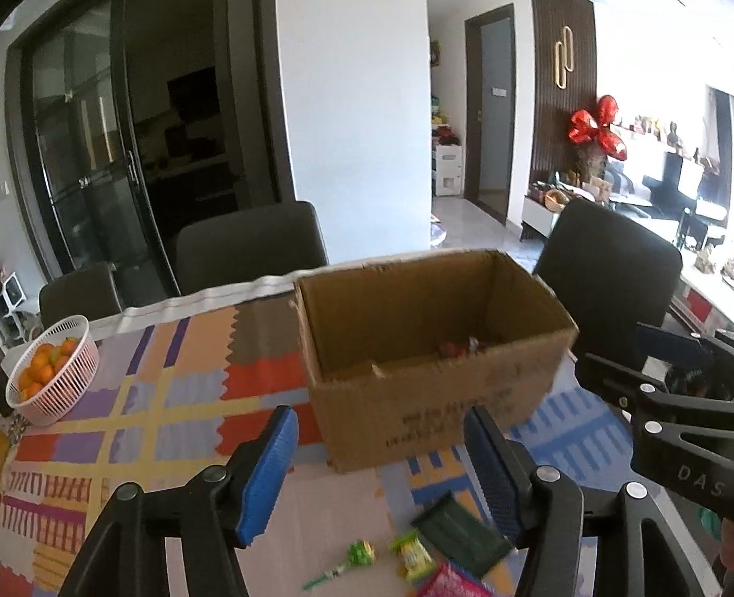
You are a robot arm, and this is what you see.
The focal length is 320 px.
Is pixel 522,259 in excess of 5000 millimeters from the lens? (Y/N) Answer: N
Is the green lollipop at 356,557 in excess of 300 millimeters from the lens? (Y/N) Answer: N
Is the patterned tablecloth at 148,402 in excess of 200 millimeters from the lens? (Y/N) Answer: Y
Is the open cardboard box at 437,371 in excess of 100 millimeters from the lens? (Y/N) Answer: Y
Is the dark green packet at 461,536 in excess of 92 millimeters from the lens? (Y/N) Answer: Y
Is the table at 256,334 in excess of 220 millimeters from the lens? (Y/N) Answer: Y
